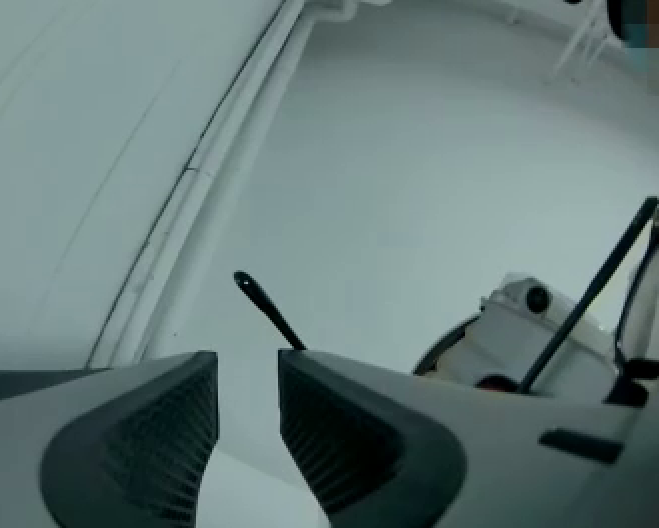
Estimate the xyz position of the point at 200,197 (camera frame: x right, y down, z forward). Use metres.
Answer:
(-0.354, -0.182, 0.765)

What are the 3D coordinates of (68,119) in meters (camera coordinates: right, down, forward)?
(-0.438, -0.240, 0.349)

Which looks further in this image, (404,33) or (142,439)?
(404,33)

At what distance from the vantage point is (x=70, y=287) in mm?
487

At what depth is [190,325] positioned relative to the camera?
89.4 centimetres

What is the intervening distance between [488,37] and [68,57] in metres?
1.886

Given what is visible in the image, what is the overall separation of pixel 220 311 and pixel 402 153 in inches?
34.18

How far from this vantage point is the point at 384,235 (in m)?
1.034

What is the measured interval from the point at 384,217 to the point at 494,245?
406mm

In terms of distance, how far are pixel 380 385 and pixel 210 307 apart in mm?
923

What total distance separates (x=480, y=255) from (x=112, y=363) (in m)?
1.157

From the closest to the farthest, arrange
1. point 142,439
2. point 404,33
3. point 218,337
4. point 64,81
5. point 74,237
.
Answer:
point 142,439
point 64,81
point 74,237
point 218,337
point 404,33

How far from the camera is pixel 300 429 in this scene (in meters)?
0.103

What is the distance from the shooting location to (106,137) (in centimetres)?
45.1

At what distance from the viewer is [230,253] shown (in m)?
0.970

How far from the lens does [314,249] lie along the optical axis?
100.2 centimetres

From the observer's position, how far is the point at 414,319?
0.981m

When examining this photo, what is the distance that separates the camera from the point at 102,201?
502 mm

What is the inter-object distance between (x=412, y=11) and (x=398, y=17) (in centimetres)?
11.8

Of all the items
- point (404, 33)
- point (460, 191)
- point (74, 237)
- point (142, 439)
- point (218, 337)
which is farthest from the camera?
point (404, 33)

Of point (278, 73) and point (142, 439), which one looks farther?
point (278, 73)

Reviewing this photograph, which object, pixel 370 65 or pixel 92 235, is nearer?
pixel 92 235

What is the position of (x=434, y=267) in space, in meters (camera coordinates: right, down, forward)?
(0.347, 0.014, 1.023)
